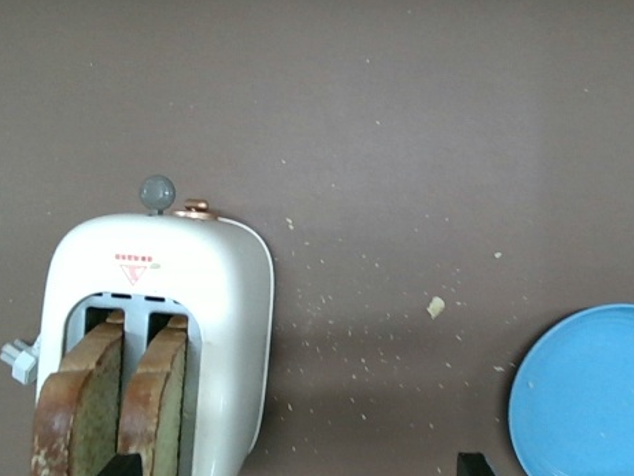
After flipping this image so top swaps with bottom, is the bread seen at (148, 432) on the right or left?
left
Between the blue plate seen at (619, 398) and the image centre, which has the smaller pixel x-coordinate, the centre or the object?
the centre
